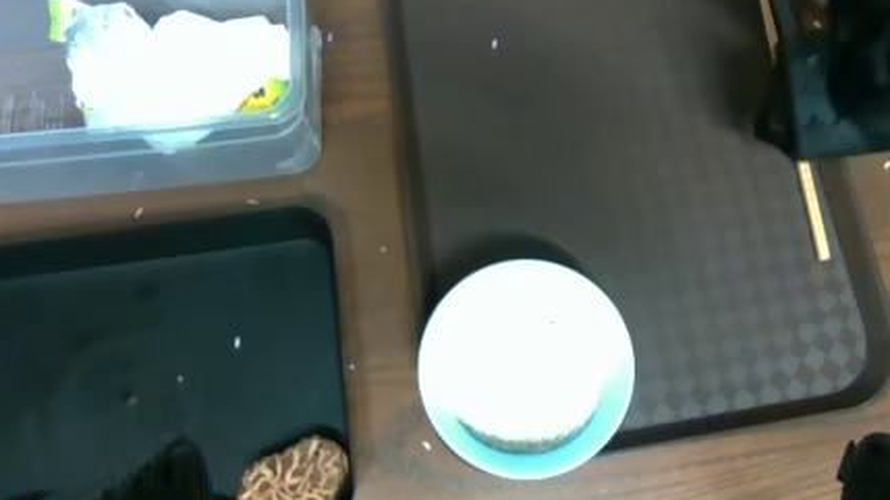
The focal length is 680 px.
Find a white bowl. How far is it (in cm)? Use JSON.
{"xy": [527, 308], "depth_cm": 40.8}
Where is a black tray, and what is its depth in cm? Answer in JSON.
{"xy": [577, 23], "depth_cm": 49.5}
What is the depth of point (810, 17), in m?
0.509
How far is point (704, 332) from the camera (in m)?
0.434
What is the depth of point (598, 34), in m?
0.494
